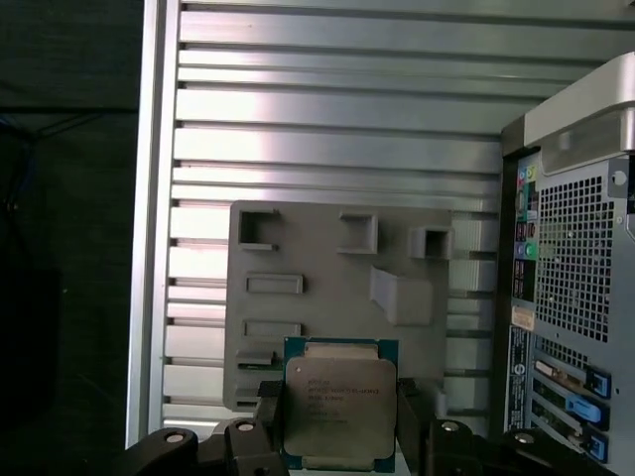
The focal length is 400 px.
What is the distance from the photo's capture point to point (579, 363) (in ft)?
0.938

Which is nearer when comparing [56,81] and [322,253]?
[322,253]

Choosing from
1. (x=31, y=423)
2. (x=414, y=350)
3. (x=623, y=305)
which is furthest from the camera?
(x=31, y=423)

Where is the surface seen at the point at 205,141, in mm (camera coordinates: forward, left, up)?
(397, 111, 102)

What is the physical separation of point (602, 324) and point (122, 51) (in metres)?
1.453

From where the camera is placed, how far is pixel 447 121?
396mm

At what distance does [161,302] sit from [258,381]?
126 mm

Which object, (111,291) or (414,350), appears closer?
(414,350)

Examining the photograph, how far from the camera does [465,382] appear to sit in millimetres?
395

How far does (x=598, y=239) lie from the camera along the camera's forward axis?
0.858ft

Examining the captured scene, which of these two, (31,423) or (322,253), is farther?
(31,423)

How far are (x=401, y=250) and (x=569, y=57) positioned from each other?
10.28 inches

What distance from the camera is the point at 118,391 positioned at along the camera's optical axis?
1.240 metres

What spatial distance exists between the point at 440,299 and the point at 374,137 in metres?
0.175

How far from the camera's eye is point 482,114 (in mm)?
395

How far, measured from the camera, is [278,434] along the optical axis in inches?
5.36

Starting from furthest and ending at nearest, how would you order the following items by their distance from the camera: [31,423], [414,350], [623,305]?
[31,423] > [414,350] > [623,305]

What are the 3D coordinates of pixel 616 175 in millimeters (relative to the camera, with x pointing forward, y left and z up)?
(248, -191, 43)

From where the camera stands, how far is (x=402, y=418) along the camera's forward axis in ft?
0.461

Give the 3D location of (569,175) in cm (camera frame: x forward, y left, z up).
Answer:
(29.8, -19.4, 5.1)

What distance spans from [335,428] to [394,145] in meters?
0.307

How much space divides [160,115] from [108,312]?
104.2cm

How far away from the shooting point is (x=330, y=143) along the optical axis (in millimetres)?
396
